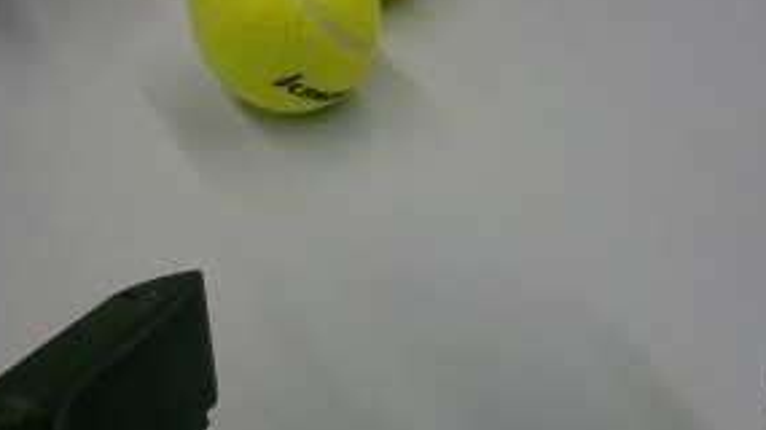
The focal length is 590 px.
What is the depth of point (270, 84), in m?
0.20
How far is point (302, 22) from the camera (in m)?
0.18
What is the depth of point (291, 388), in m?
0.17
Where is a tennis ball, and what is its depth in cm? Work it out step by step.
Pixel: (280, 6)
Edge pixels: (192, 24), (377, 24)
Size in pixels = 377 − 192 = 185 px
Actual size ≈ 6.1 cm
Depth = focal length × actual size / size in pixels = 590 × 6.1 / 185 = 19.5 cm
